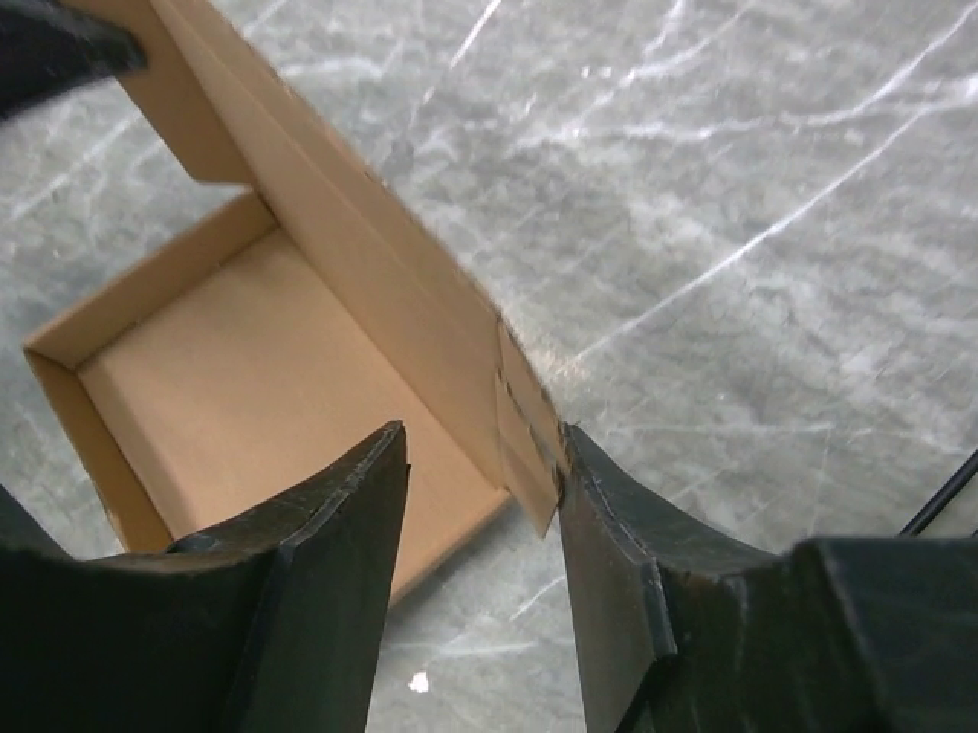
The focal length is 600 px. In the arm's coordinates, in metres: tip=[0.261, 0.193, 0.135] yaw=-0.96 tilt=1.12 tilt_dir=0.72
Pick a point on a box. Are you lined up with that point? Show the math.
Box: pixel (307, 319)
Spot straight below the gripper: (554, 469)
Error right in the picture ≈ -0.122 m
Error up in the picture ≈ 0.075 m
Picture right, in the arm's axes = (cos(yaw), sin(yaw)) = (cos(-0.96), sin(-0.96)) = (0.574, -0.819)
Picture up, in the arm's axes = (-sin(yaw), cos(yaw)) = (0.819, 0.574)
Move = error right * picture right + error up * picture up = -0.122 * (0.574, -0.819) + 0.075 * (0.819, 0.574) = (-0.009, 0.143) m
New position = tip + move = (0.261, 0.193) + (-0.009, 0.143) = (0.252, 0.336) m
Distance to move = sqrt((-0.009)^2 + 0.143^2) = 0.143 m
Lined up (within 0.02 m)? 0.143 >= 0.02, so no
